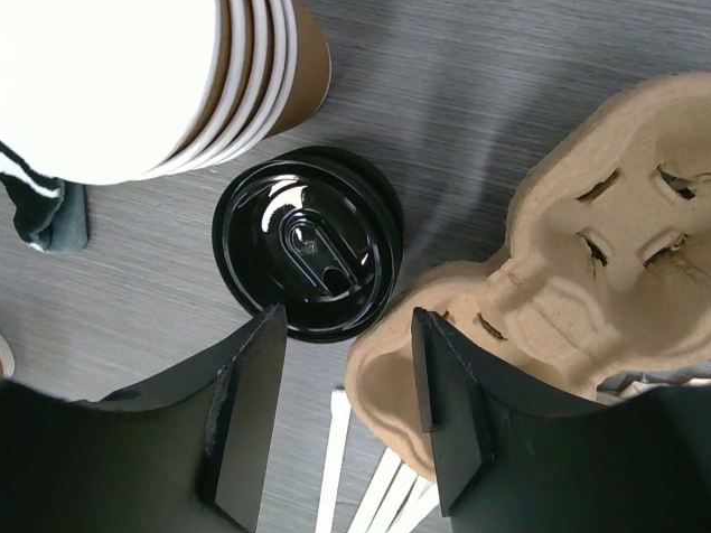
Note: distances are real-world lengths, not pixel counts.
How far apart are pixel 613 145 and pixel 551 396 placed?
0.421ft

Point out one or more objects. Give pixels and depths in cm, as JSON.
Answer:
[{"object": "lid", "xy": [305, 250], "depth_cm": 21.7}, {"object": "carrier", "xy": [591, 255], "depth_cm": 21.2}]

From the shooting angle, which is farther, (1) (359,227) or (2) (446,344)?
(1) (359,227)

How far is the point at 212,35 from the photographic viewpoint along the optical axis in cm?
10.6

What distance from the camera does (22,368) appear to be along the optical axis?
1.210 feet

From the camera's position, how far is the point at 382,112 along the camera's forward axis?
23.9 cm

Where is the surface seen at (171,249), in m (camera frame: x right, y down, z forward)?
(-0.125, -0.012, 0.297)

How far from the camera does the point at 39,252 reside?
32.5 cm

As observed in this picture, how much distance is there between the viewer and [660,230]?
0.204 m

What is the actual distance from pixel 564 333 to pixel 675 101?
9.7 cm

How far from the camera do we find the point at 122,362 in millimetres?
340

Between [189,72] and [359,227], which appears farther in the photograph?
[359,227]

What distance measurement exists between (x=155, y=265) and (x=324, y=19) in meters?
0.194

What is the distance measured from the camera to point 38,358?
0.361 metres

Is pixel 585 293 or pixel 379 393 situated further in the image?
pixel 379 393

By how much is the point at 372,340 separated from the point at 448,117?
0.407ft

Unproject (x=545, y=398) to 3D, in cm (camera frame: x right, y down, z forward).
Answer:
(3.2, 2.2, 7.3)

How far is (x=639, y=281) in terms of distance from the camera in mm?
211
